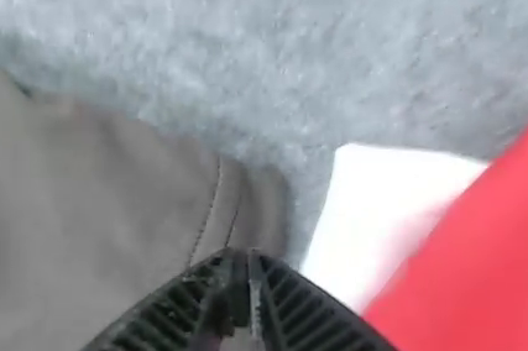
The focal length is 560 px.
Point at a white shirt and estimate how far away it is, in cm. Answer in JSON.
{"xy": [390, 211], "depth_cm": 16.4}
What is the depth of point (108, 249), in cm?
17.6
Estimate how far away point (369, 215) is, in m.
0.164
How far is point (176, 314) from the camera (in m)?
0.108
